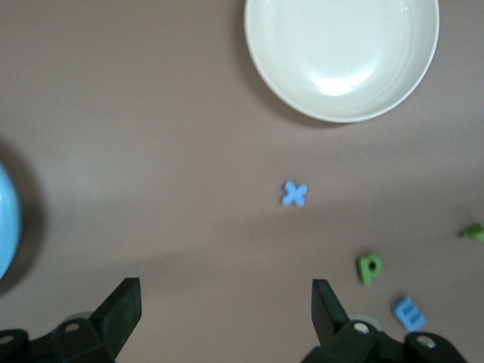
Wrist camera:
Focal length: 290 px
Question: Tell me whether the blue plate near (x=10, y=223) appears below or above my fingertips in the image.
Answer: above

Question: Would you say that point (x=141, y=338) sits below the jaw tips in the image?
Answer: yes

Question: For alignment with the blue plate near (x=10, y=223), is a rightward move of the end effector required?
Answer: no

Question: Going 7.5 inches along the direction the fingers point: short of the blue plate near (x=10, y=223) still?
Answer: no

